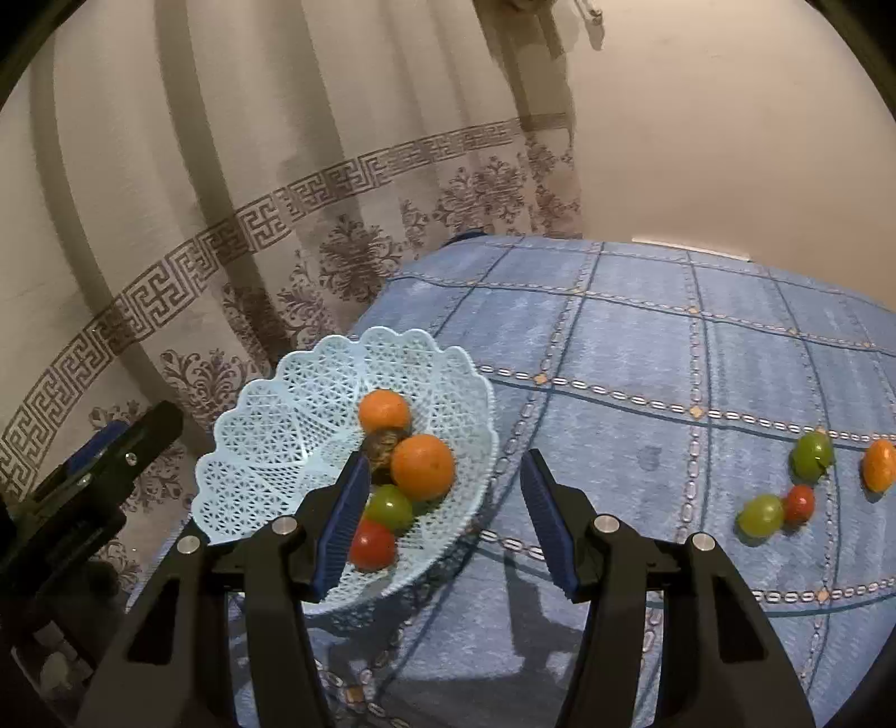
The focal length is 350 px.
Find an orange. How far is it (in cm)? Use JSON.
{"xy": [421, 458], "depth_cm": 18.7}
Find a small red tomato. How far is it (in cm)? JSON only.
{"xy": [371, 552], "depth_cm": 15.9}
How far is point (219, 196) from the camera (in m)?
0.255
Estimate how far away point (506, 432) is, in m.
0.236
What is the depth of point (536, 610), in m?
0.144
